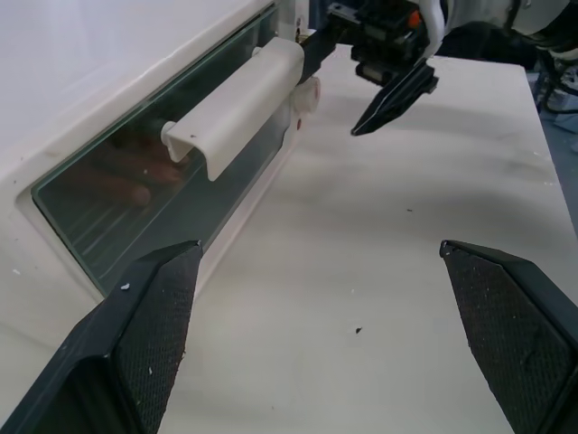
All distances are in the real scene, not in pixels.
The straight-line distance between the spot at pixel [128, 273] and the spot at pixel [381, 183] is 32.5 cm.
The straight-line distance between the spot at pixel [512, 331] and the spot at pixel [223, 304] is 23.2 cm.
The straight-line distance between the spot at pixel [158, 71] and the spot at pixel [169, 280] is 12.6 cm.
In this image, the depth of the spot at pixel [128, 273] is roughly 7.5 cm.
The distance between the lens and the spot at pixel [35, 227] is 13.5 cm.
